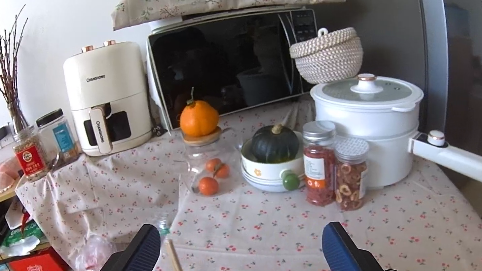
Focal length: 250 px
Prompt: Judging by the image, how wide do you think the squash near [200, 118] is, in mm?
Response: Approximately 77 millimeters.

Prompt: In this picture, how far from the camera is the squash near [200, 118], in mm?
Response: Roughly 491 millimeters.

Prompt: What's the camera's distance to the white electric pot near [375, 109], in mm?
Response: It's about 365 millimeters away.

